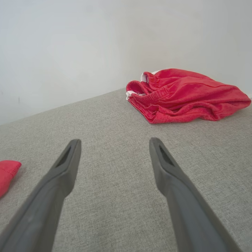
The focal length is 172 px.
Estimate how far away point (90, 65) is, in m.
0.530
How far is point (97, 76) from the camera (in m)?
0.552
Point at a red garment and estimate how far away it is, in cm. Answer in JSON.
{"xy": [187, 94], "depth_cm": 25.9}
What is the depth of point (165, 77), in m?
0.342
